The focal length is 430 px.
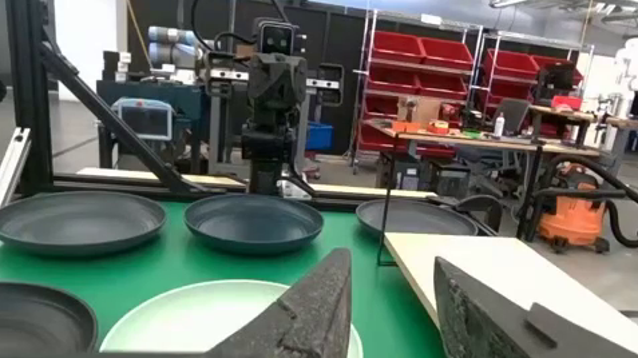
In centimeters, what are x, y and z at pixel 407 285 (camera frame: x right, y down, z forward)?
(10.6, 12.7, 50.9)

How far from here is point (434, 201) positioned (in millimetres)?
823

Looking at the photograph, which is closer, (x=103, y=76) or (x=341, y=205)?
(x=341, y=205)

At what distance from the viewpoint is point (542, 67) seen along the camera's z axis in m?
3.771

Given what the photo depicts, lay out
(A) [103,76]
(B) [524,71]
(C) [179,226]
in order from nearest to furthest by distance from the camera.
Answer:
(C) [179,226] → (A) [103,76] → (B) [524,71]

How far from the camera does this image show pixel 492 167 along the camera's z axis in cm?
371.1

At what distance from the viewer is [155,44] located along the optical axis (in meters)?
2.519

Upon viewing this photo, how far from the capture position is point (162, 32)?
247.6 cm

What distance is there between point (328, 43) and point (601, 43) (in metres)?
3.362

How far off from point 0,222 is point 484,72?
12.972 feet

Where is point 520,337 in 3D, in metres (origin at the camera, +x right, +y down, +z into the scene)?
(0.030, 0.023, 0.061)

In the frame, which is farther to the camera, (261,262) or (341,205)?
(341,205)

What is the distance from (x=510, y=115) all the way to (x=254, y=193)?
3.212 metres

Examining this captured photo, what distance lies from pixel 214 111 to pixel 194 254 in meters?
2.353

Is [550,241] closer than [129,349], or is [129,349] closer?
[129,349]

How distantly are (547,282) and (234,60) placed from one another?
46.6 cm

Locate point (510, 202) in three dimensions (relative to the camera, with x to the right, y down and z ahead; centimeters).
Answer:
(162.8, 19.9, 358.6)

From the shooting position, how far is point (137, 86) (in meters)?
2.469

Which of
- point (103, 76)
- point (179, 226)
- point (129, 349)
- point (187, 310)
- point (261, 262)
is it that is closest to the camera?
point (129, 349)

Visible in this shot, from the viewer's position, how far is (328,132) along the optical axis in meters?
3.775

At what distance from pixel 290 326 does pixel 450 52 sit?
3.996m

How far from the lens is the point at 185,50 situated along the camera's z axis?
8.357ft

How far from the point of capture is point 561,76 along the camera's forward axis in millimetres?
3722
